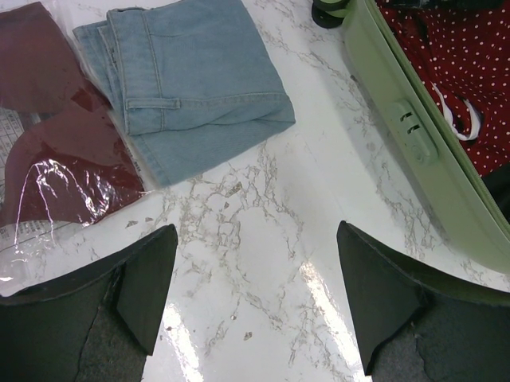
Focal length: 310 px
Relative to the hand, does the red polka-dot cloth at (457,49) fall on the left or right?
Answer: Should be right.
How much approach distance remains between the fingertips and the red polka-dot cloth? (in inches)
Answer: About 10.4 inches.
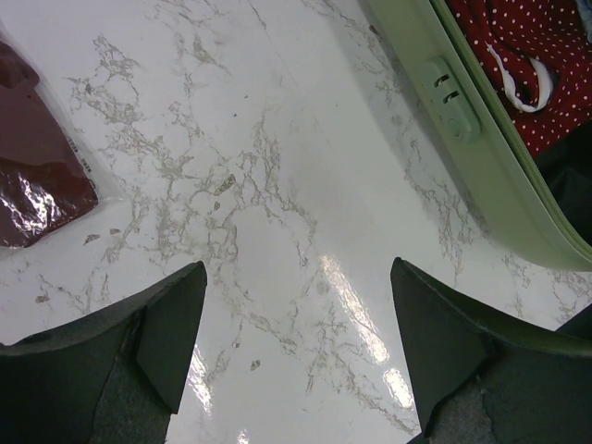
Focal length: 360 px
Relative to the hand, does the red polka-dot cloth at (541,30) fall on the left or right?
Answer: Should be right.
How much approach distance remains between the fingertips and the red polka-dot cloth? (in inches)
Answer: About 10.4 inches.
